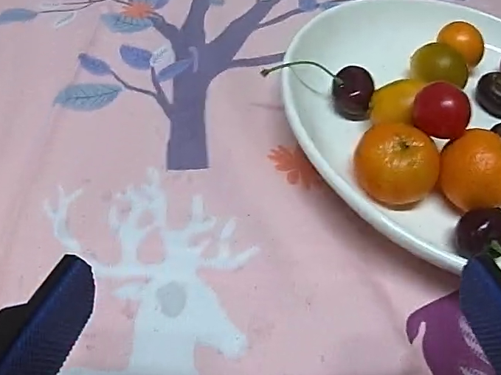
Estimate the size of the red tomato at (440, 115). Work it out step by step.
Real size ≈ 2.7 cm
Edge pixels: (434, 137), (450, 84)
Apparent size = √((450 - 434)² + (137 - 84)²) = 55 px
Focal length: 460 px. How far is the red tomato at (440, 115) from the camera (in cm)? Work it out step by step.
Distance = focal length · real size / apparent size = 460 · 2.7 / 55 = 22.6 cm
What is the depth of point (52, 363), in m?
0.08
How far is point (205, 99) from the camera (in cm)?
27.6
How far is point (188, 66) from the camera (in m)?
0.30
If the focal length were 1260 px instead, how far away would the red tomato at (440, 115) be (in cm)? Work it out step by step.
Distance = focal length · real size / apparent size = 1260 · 2.7 / 55 = 61.9 cm
